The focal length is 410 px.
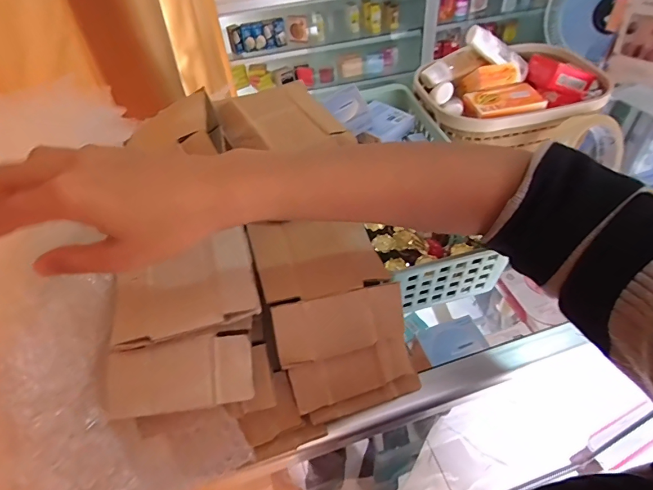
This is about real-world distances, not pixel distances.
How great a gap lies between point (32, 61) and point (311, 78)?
1.470 metres

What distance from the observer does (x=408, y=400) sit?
1.161 feet

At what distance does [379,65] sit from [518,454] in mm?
1660

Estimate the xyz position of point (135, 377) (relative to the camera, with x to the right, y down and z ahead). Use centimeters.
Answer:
(-13.0, 9.0, 28.0)

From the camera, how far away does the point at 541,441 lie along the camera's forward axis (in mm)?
1176

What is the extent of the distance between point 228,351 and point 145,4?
476 mm

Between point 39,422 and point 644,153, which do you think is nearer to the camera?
point 39,422

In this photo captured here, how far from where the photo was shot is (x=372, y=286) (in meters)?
0.316

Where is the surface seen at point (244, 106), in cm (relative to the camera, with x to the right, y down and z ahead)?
(-7.6, -12.8, 38.0)

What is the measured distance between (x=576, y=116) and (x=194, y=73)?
2.766 feet

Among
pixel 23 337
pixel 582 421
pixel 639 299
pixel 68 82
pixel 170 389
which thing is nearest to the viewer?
pixel 639 299

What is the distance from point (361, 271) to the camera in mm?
329

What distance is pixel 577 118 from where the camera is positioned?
0.452 m

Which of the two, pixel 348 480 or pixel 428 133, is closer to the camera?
pixel 428 133

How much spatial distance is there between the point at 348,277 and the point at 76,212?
7.45 inches

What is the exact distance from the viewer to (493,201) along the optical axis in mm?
260

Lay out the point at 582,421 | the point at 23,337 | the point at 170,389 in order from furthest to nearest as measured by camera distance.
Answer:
the point at 582,421
the point at 170,389
the point at 23,337

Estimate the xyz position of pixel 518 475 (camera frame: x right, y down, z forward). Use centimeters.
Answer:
(56.0, 67.4, 119.4)

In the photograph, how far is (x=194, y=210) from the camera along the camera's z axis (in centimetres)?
22.7

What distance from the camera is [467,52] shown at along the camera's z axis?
0.509 m

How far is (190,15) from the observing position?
0.914 meters

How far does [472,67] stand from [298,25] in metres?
1.372

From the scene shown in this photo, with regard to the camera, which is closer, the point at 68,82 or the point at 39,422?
the point at 39,422
